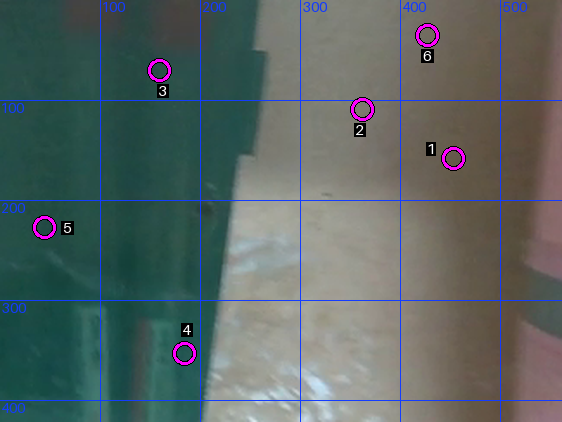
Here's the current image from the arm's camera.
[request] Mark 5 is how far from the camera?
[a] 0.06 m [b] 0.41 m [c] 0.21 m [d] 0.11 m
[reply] d
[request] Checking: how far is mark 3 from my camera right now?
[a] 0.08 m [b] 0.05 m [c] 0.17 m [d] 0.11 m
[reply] d
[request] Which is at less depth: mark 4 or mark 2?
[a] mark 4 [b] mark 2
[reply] a
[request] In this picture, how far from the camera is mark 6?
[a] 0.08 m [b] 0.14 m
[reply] b
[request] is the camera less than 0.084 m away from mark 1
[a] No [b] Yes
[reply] a
